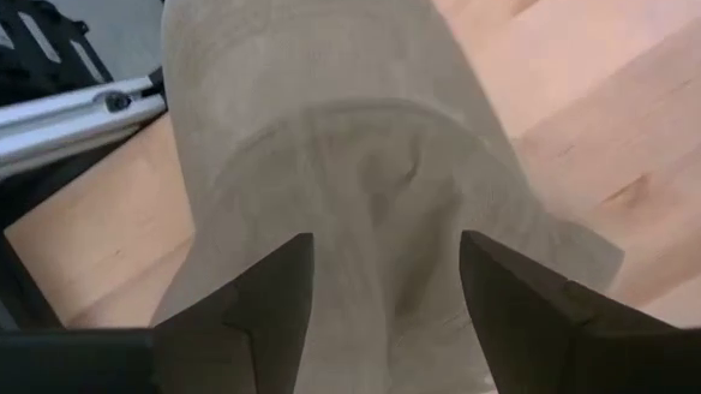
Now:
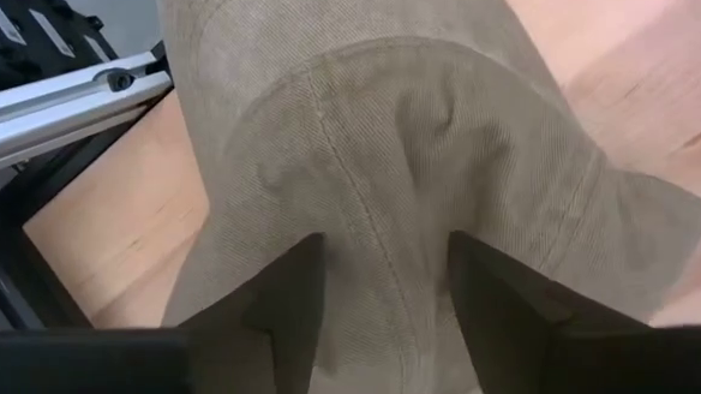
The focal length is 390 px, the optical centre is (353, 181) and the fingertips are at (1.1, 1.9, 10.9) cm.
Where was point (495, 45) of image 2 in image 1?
[457, 108]
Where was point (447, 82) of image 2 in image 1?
[413, 139]
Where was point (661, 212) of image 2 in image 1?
[583, 255]
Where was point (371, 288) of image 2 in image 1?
[338, 310]
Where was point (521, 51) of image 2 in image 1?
[479, 114]
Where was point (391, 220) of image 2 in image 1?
[354, 253]
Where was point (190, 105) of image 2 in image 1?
[185, 133]
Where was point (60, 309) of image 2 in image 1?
[34, 312]
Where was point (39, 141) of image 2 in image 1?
[31, 155]
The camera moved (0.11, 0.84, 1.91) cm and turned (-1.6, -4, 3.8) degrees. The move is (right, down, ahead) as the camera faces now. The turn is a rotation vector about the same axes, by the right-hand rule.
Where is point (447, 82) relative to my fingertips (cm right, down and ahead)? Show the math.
Match in image 1: (413, 139)
Lens distortion: small
Without the rotation = (413, 139) rotated by (1.6, 4, -3.8) degrees = (438, 122)
Parallax in y = 122 − 82 = 40 px
Pixels from centre = 122 − 181 = -59 px
Depth = (focal length × move down − pixels from centre × move ahead) / parallax = (390 × 0.84 − (-59) × 1.91) / 40 = (327.6 − (-112.69)) / 40 = 440.29 / 40 = 11.0 cm
Right of the camera = (x − centre x) × depth / focal length = (447 − 353) × 11.0 / 390 = 2.7 cm
Down from the camera = (y − centre y) × depth / focal length = (82 − 181) × 11.0 / 390 = -2.8 cm
From the fingertips = (right, down, depth) − fingertips = (2.7, -2.8, 11.0) − (1.1, 1.9, 10.9) = (1.6, -4.7, 0.1) cm
Would closing now pinch that exact spot? no
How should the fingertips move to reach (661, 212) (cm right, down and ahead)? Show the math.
Match in image 1: (583, 255)
Lens distortion: small
Without the rotation = (583, 255) rotated by (1.6, 4, -3.8) degrees = (624, 230)
Parallax in x = 624 − 661 = -37 px
Pixels from centre = 624 − 353 = 271 px
Depth = (focal length × move right − pixels from centre × move ahead) / parallax = (390 × 0.11 − 271 × 1.91) / (-37) = (42.9 − 517.61) / (-37) = -474.71 / (-37) = 12.8 cm
Right of the camera ≈ 10.3 cm
Down from the camera ≈ 1.0 cm
From the fingertips = (right, down, depth) − fingertips = (10.3, 1.0, 12.8) − (1.1, 1.9, 10.9) = (9.2, -0.9, 1.9) cm
Would closing now pinch that exact spot? no
